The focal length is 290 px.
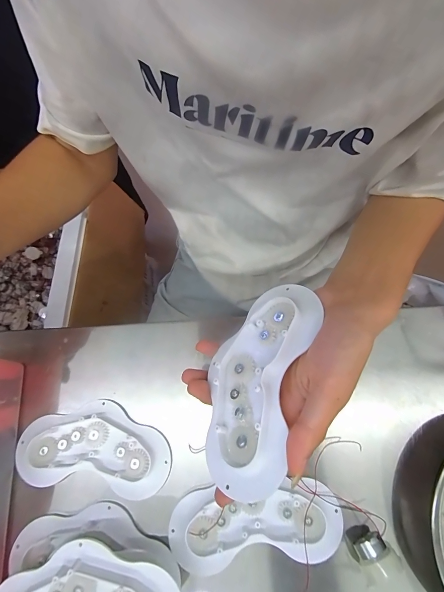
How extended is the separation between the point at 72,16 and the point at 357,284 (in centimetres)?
28.5

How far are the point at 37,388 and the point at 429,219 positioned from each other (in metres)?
0.44

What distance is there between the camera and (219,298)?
1.481 ft

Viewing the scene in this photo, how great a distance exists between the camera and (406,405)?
0.29m

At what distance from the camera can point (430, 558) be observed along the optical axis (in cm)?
25.8

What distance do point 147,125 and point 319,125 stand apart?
0.17m

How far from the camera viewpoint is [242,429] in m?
0.20

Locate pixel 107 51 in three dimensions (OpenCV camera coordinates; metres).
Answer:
(-0.089, -0.190, 0.222)

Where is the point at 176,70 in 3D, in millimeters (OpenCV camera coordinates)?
(-34, -172, 218)

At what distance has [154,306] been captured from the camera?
0.56 metres

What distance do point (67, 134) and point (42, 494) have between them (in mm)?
407

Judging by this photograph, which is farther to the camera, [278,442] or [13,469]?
[13,469]

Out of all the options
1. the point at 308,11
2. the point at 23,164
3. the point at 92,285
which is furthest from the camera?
the point at 92,285

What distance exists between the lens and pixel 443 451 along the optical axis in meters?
0.27

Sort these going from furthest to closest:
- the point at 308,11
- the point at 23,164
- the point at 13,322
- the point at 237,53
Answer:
the point at 13,322
the point at 23,164
the point at 237,53
the point at 308,11

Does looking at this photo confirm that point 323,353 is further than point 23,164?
No

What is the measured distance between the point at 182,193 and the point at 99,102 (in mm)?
132

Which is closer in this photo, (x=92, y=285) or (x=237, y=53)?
(x=237, y=53)

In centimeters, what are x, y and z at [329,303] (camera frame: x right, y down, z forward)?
(8.0, 0.5, 21.3)

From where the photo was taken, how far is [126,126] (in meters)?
0.29

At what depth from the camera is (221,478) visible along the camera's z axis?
0.630 feet

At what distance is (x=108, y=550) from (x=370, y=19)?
40.3 cm

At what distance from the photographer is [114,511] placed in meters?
0.27
